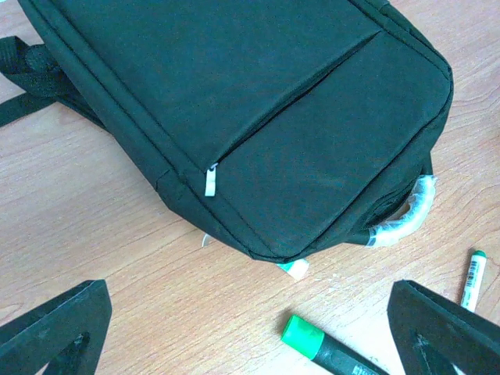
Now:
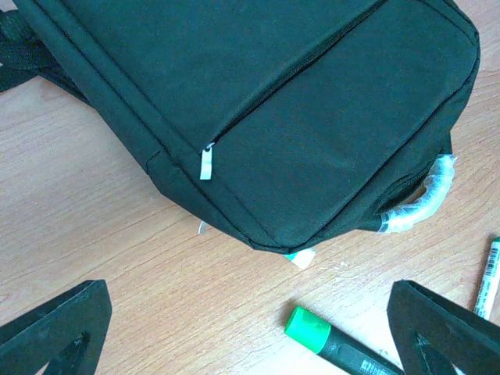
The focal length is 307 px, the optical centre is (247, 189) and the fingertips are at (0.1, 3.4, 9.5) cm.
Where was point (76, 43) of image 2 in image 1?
[96, 75]
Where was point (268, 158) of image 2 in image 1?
[266, 177]
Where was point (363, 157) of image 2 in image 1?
[351, 176]
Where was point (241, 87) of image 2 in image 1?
[242, 114]
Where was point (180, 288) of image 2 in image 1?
[184, 298]
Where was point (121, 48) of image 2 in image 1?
[136, 80]
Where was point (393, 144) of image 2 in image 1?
[378, 165]
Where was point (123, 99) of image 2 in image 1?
[136, 124]
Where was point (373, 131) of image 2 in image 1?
[359, 153]
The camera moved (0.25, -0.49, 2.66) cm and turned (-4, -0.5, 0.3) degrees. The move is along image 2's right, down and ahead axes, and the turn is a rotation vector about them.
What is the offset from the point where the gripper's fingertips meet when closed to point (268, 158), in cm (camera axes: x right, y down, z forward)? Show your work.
In image 1: (266, 177)
Lens distortion: small
With the camera's turn undone = (266, 177) rotated by (4, 0.5, -0.3) degrees = (269, 155)
Disparity in y = 155 - 158 = -3 px, too small to triangulate
Estimated depth ≈ 23.5 cm
Right of the camera = (x - centre x) · depth / focal length = (268 - 247) · 23.5 / 307 = 1.6 cm
Down from the camera = (y - centre y) · depth / focal length = (158 - 189) · 23.5 / 307 = -2.4 cm
Offset = (right, down, depth) - fingertips = (1.6, -2.4, 23.5) - (0.1, 3.4, 9.5) = (1.5, -5.8, 14.0) cm
Would the fingertips close on that exact spot? no
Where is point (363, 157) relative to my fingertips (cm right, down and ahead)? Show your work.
In image 1: (351, 176)
Lens distortion: small
With the camera's turn undone = (351, 176) rotated by (4, 0.5, -0.3) degrees = (354, 154)
Disparity in x = 354 - 363 = -9 px, too small to triangulate
Estimated depth ≈ 23.4 cm
Right of the camera = (x - centre x) · depth / focal length = (363 - 247) · 23.4 / 307 = 8.8 cm
Down from the camera = (y - centre y) · depth / focal length = (157 - 189) · 23.4 / 307 = -2.4 cm
Offset = (right, down, depth) - fingertips = (8.8, -2.4, 23.4) - (0.1, 3.4, 9.5) = (8.7, -5.8, 13.9) cm
Would the fingertips close on that exact spot? no
